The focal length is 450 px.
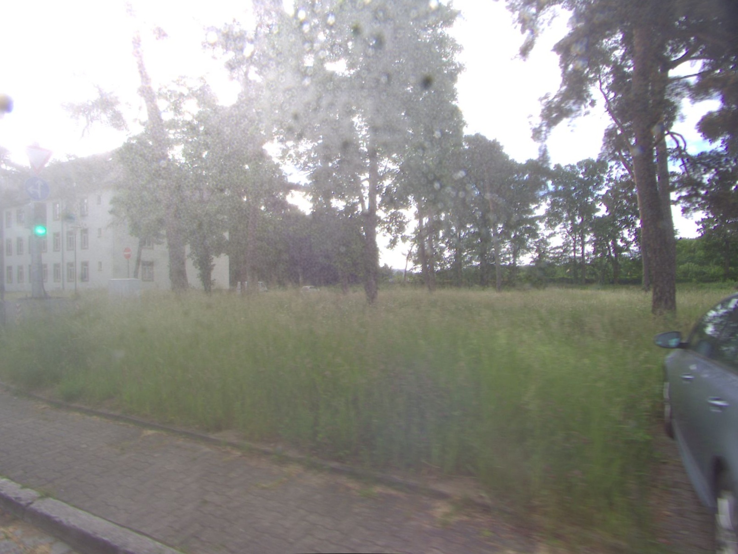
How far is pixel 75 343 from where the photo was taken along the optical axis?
6.66m

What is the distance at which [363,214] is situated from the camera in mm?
20845

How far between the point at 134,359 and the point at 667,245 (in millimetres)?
11249

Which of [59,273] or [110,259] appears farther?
[59,273]

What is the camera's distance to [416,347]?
4.81 meters

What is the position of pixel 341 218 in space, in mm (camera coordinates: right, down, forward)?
(-1234, -2535, 20289)

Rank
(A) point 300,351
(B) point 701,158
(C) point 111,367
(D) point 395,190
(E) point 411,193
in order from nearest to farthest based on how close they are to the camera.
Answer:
(A) point 300,351 < (C) point 111,367 < (B) point 701,158 < (E) point 411,193 < (D) point 395,190

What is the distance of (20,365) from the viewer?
20.3 ft

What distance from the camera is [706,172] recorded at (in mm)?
10186

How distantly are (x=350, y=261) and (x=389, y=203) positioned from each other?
14.2 feet

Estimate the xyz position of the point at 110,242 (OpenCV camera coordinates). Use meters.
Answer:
(-27.64, -3.53, 47.21)

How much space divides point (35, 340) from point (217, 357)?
4.25 meters

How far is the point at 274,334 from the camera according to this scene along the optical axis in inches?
201

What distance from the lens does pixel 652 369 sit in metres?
5.78

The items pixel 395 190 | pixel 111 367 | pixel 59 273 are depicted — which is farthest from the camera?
pixel 59 273

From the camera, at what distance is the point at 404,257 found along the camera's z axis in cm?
5169

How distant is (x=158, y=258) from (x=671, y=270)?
170 feet

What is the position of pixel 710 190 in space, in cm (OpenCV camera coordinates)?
(635, -154, 881)

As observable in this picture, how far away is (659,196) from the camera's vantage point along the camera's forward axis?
35.6 ft

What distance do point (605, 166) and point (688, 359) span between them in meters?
3.34

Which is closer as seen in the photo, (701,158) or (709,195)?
(709,195)

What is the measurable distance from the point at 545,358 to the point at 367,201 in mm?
18700

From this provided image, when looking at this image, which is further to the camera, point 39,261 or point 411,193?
point 39,261
